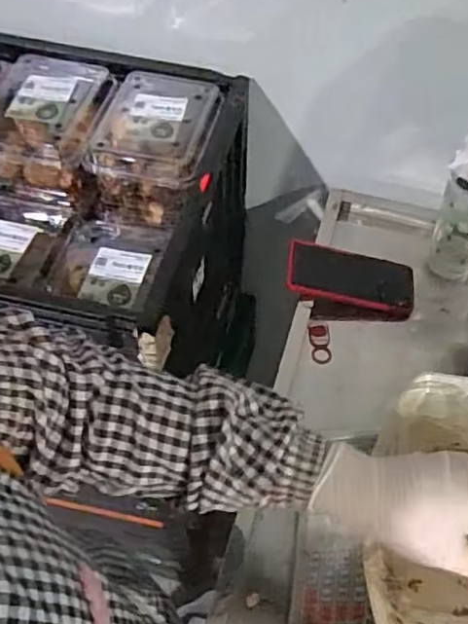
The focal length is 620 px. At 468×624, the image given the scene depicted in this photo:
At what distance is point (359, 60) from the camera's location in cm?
77.6

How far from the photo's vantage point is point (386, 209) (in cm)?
90.0

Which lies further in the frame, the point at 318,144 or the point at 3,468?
the point at 318,144

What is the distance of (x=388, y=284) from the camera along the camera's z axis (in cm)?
80.8

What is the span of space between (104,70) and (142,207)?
18.1 cm

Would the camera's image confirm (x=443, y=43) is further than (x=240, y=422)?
Yes

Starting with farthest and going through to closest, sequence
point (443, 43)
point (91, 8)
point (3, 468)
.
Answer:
point (91, 8)
point (443, 43)
point (3, 468)

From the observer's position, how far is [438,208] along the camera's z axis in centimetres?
86.4

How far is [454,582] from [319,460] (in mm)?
183

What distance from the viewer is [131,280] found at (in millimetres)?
698

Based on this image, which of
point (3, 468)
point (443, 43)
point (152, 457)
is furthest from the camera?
point (443, 43)

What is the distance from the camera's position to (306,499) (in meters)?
0.40

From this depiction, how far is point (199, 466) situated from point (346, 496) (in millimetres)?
101

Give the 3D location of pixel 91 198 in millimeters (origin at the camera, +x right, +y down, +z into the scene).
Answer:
(-167, -129, 795)

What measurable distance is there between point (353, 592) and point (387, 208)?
560mm

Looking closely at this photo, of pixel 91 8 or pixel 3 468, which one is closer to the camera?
pixel 3 468

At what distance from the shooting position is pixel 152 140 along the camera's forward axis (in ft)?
2.40

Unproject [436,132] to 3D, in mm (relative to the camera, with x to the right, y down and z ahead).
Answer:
(259, -219, 806)

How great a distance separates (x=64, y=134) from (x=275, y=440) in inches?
20.04

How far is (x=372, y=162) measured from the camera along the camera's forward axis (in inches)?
33.72

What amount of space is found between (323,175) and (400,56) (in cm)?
18.4

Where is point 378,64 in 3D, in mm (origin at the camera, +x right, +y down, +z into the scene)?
(175, -284, 773)

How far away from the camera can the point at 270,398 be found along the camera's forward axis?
448 mm
